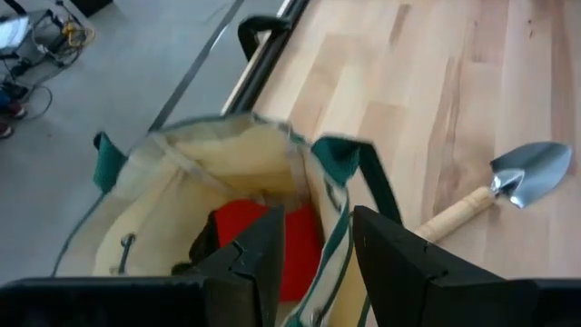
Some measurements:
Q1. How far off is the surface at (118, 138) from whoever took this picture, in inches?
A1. roughly 65.2 inches

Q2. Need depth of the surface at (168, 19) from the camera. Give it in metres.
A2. roughly 2.189 metres

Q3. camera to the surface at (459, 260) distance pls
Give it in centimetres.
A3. roughly 6.6 centimetres

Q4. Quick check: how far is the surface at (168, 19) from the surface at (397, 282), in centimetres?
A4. roughly 258.6 centimetres

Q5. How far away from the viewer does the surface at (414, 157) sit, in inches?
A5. roughly 11.5 inches

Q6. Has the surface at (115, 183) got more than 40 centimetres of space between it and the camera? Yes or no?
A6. no

